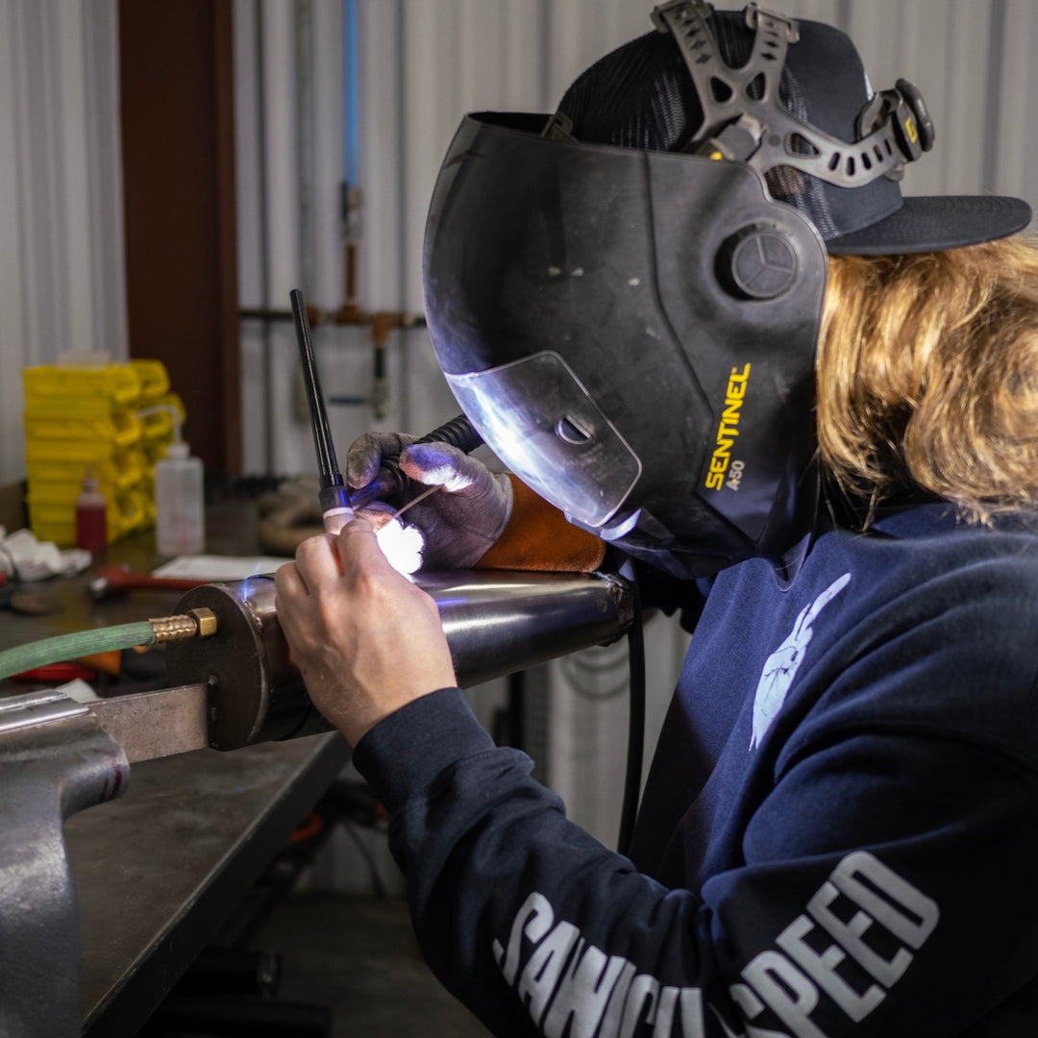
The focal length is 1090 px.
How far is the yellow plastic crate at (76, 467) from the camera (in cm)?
229.3
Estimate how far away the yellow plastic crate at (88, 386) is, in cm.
226.6
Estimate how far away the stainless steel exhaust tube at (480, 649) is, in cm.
91.7
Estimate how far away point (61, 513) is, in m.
2.33
